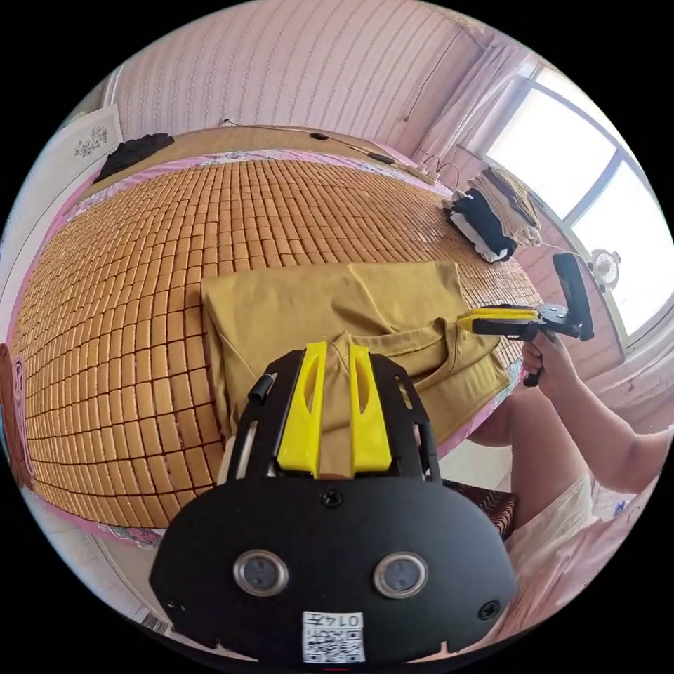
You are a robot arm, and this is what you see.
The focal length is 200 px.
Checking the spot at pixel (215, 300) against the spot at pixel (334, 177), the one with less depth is the spot at pixel (215, 300).
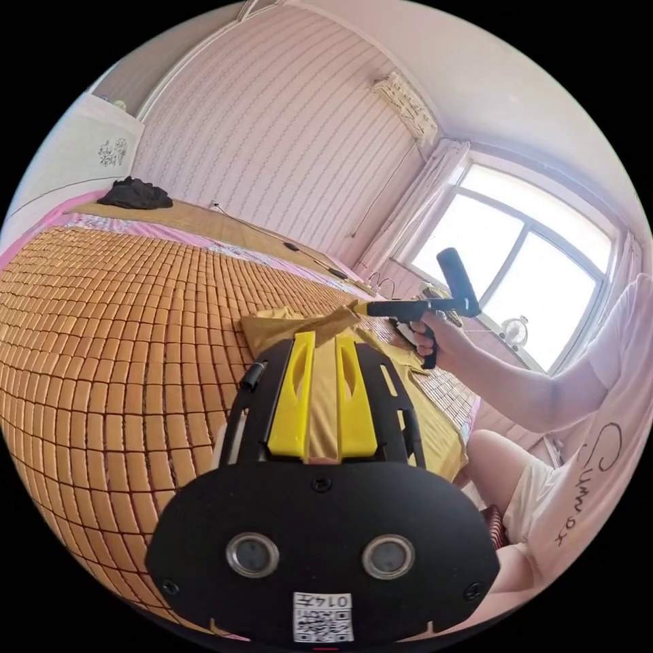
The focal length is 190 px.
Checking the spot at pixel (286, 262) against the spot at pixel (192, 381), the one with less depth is the spot at pixel (192, 381).
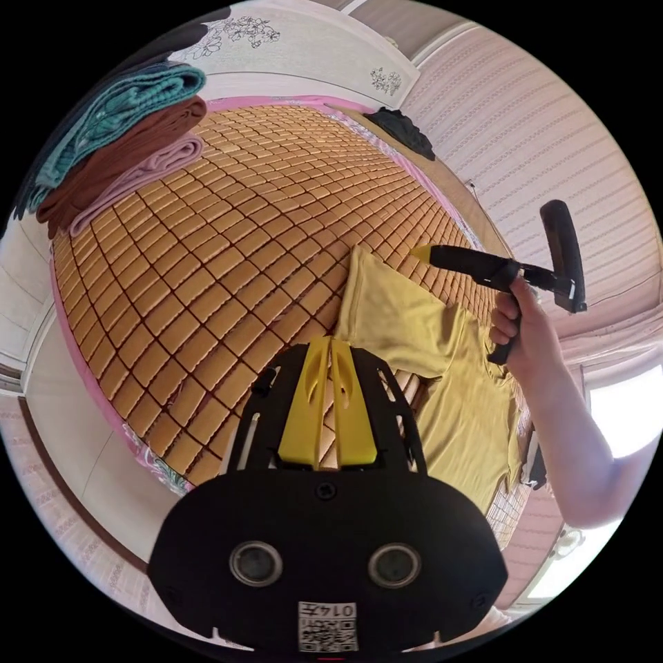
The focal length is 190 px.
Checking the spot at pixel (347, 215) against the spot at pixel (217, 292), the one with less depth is the spot at pixel (217, 292).
